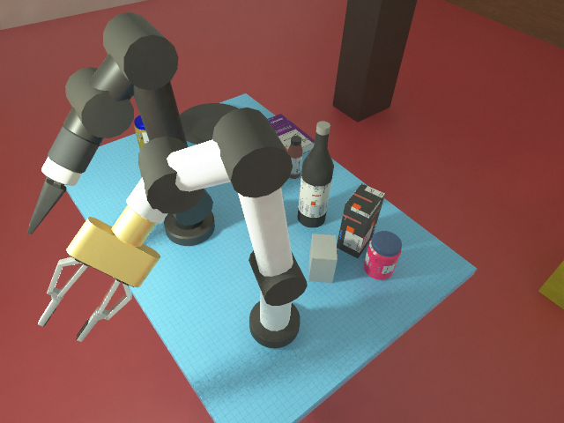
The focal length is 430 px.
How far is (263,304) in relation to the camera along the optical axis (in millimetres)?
842

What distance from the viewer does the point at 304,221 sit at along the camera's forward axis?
44.68 inches

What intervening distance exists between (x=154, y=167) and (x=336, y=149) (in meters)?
2.025

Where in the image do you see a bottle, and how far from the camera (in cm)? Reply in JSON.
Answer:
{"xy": [315, 181], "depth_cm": 102.3}

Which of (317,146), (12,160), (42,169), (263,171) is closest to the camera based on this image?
(263,171)

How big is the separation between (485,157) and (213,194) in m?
1.969

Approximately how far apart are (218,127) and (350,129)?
2.230 metres

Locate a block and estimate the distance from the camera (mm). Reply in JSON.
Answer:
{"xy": [322, 258], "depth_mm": 959}

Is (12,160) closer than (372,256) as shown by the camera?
No

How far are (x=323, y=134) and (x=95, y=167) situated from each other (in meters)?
0.724

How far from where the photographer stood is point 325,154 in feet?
3.261

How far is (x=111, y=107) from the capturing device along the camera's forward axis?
0.793m

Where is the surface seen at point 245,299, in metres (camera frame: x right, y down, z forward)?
(-0.084, 0.201, 0.982)

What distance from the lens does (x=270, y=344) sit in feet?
2.903

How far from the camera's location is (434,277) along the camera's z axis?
3.435 ft

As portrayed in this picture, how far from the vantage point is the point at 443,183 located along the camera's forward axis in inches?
93.80

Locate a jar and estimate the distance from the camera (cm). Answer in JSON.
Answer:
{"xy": [382, 255], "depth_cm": 96.7}

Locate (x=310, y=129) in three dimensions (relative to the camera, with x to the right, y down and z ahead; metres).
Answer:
(0.180, -0.518, 2.693)

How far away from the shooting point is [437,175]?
242.8 cm
